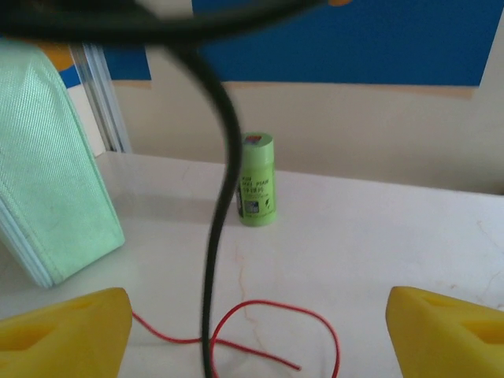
If the image is given a quarter turn counterclockwise, would the green cylinder near 256,196 end up below or above the green pouch?
Above.

True or false: from the camera, it is false that the green cylinder near 256,196 is left of the green pouch?
True.

